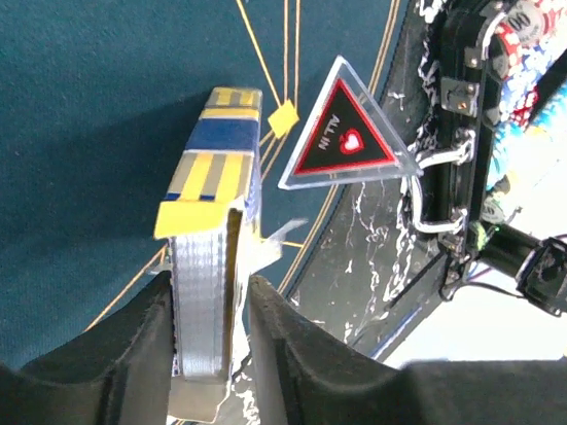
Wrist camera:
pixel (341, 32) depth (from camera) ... 222 millimeters.
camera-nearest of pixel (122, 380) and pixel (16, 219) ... Pixel (122, 380).
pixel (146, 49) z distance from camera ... 148 millimeters.
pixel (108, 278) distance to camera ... 180 millimeters.
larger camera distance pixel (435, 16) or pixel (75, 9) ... Pixel (435, 16).
